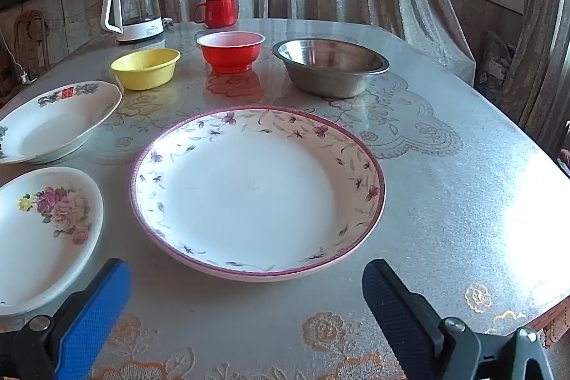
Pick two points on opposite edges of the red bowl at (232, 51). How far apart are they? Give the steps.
Actual size: about 9.4 cm
Edges: (201, 54), (260, 51)
Size in the image = sqrt((260 - 201)^2 + (54 - 51)^2) = 59 px
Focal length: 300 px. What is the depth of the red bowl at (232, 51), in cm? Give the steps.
Depth = focal length * actual size / size in the image = 300 * 9.4 / 59 = 47.8 cm
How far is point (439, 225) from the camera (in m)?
0.22
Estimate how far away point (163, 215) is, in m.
0.22
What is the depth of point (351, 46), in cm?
44.0
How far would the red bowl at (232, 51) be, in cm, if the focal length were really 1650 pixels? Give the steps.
Depth = focal length * actual size / size in the image = 1650 * 9.4 / 59 = 262.9 cm
